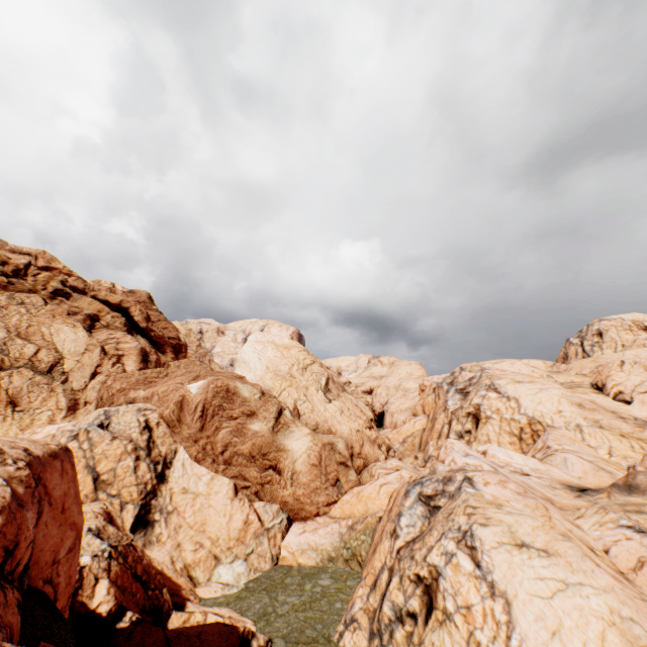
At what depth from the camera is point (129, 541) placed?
52.6 ft

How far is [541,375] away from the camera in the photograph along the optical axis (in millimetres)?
47969

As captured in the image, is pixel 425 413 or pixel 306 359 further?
pixel 425 413

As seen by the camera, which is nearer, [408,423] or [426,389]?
[408,423]

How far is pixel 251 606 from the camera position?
58.4 ft

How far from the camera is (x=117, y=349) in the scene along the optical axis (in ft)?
121

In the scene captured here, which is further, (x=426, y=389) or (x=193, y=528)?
(x=426, y=389)

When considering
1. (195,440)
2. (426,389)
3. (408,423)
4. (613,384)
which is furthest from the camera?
(426,389)

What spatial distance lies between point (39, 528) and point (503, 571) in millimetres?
13477

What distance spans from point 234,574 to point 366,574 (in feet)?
33.1

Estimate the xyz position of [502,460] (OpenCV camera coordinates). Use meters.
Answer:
(13.23, 10.10, 23.86)

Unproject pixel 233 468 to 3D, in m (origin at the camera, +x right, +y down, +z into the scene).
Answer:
(-7.45, 11.94, 26.62)

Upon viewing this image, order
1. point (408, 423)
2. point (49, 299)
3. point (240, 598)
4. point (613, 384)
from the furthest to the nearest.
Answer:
1. point (408, 423)
2. point (613, 384)
3. point (49, 299)
4. point (240, 598)

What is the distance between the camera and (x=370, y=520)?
22.7m

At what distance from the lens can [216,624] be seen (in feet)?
45.6

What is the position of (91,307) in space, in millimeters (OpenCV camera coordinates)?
(-27858, -1881, 38844)

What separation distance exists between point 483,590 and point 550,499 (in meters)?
9.33

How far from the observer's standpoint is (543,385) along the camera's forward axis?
33.6 m

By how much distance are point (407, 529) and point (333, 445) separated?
16096 mm

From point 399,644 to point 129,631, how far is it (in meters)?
10.4

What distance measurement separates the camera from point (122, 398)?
30203 mm

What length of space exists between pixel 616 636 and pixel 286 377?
3181 centimetres

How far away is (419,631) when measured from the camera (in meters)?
12.0
